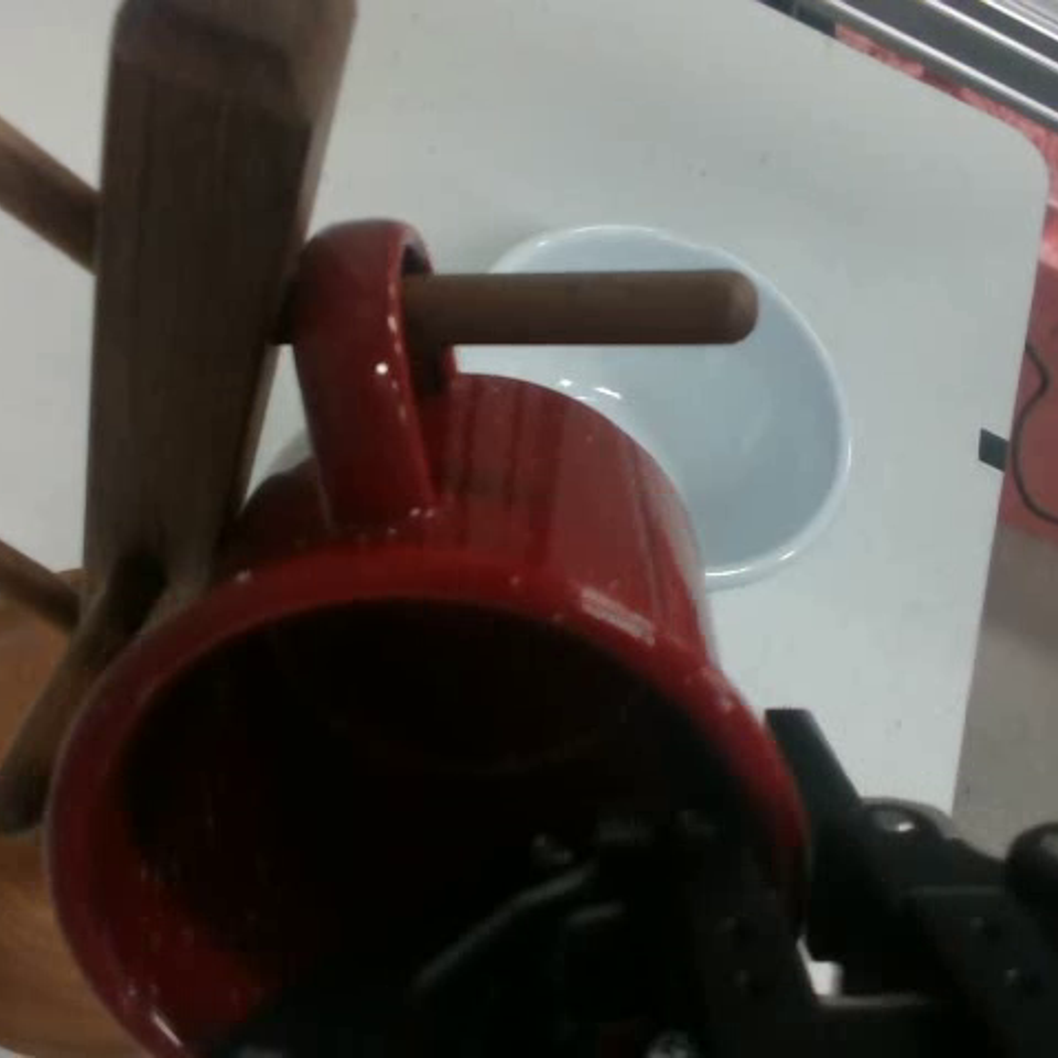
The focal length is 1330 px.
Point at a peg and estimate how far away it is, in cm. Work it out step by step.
Position in the image: (596, 305)
Edges: (404, 312), (757, 306)
Span in pixels = sqrt((757 - 404)**2 + (312 - 306)**2) = 353 px
Real span ~ 4.3 cm
Depth = focal length * real span / span in pixels = 1330 * 4.3 / 353 = 16.2 cm
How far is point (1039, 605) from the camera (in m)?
1.252
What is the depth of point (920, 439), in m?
0.554
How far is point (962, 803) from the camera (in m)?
1.126
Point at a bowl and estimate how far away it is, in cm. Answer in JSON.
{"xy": [772, 422], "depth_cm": 47.4}
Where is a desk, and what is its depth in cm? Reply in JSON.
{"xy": [552, 113], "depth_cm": 57.6}
